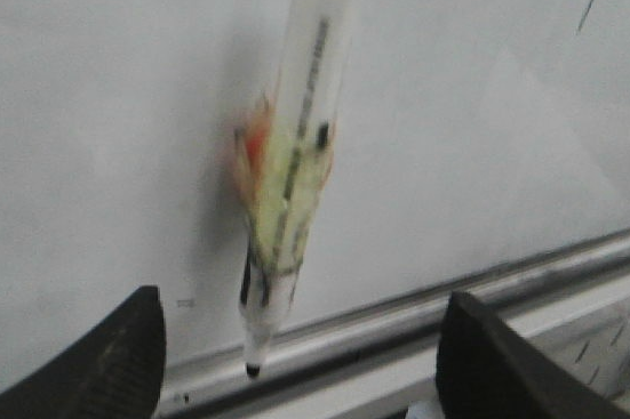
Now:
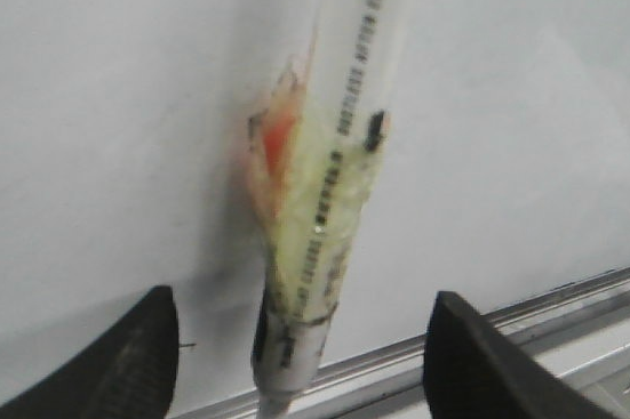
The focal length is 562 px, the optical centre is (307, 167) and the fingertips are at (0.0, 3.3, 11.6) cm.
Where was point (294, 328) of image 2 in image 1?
[270, 278]
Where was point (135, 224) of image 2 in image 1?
[151, 208]
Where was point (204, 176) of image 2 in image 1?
[202, 172]
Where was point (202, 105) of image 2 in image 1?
[201, 123]
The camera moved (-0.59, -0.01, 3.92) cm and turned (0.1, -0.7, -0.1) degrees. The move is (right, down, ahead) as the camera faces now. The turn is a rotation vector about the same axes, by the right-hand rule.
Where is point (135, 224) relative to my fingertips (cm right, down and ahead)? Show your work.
In image 1: (151, 208)
Lens distortion: small
Without the rotation = (151, 208) rotated by (-0.1, 0.7, 0.1) degrees = (158, 209)
Parallax in x = 158 − 135 = 23 px
Pixels from centre = 158 − 307 = -149 px
Depth = (focal length × move right − pixels from centre × move ahead) ÷ parallax = (562 × (-0.59) − (-149) × 3.92) ÷ 23 = (-331.58 − (-584.08)) ÷ 23 = 252.5 ÷ 23 = 11.0 cm
Right of the camera = (x − centre x) × depth ÷ focal length = (135 − 307) × 11.0 ÷ 562 = -3.4 cm
Down from the camera = (y − centre y) × depth ÷ focal length = (224 − 167) × 11.0 ÷ 562 = 1.1 cm
From the fingertips = (right, down, depth) − fingertips = (-3.4, 1.1, 11.0) − (0.0, 3.3, 11.6) = (-3.4, -2.2, -0.6) cm
Would the fingertips close on that exact spot? no
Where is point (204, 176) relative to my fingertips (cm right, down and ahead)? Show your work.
In image 1: (202, 172)
Lens distortion: small
Without the rotation = (202, 172) rotated by (-0.1, 0.7, 0.1) degrees = (209, 173)
Parallax in x = 209 − 204 = 5 px, too small to triangulate
Depth ≈ 10.4 cm
Right of the camera = (x − centre x) × depth ÷ focal length = (204 − 307) × 10.4 ÷ 562 = -1.9 cm
Down from the camera = (y − centre y) × depth ÷ focal length = (176 − 167) × 10.4 ÷ 562 = 0.2 cm
From the fingertips = (right, down, depth) − fingertips = (-1.9, 0.2, 10.4) − (0.0, 3.3, 11.6) = (-1.9, -3.1, -1.2) cm
Would the fingertips close on that exact spot? no
